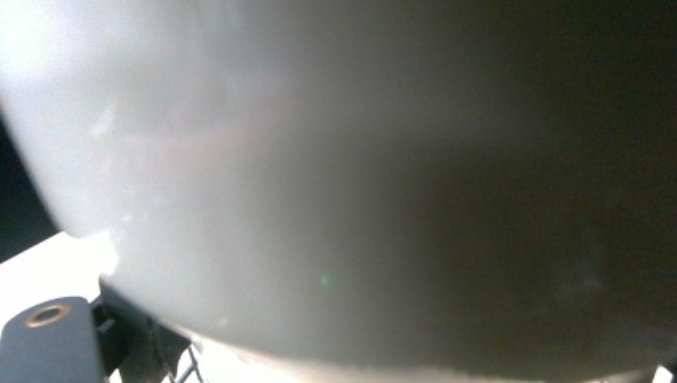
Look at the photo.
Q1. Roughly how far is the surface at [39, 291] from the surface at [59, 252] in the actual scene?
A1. approx. 7.6 cm

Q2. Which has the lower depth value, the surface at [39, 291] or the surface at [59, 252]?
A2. the surface at [39, 291]

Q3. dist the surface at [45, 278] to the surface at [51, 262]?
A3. approx. 3.3 cm

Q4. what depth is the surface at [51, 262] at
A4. approx. 45.2 cm

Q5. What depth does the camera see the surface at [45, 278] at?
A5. approx. 42.5 cm

